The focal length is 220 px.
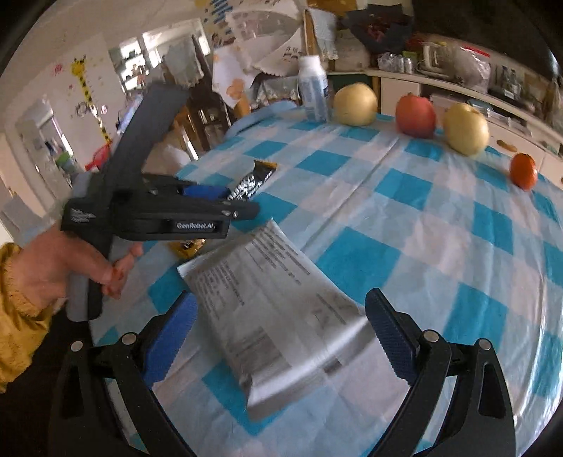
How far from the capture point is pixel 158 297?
0.177 metres

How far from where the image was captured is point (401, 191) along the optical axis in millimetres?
204

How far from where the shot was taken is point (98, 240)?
10.2 centimetres

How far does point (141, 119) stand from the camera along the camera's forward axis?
0.097 m

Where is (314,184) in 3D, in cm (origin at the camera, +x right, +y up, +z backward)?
(3.5, 5.5, -24.1)

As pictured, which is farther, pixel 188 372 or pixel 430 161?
pixel 430 161

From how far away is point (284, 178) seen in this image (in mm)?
263

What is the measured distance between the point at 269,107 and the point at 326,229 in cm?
42.9

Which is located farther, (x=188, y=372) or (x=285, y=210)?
(x=285, y=210)

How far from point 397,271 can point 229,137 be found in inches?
17.32

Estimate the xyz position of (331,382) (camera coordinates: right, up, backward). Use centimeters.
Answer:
(2.9, -9.0, -10.6)

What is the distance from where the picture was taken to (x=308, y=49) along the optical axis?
3.086 feet

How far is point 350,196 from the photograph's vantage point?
0.703 feet

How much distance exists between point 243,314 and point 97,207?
11.7 centimetres

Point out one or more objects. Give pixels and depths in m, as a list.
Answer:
- silver-white foil wrapper (277,312): 0.129 m
- sachet (253,181): 0.245 m

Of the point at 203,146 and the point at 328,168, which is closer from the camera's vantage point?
the point at 328,168

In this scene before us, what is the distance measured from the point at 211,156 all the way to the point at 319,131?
0.665ft

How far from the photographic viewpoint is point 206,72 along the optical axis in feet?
3.251
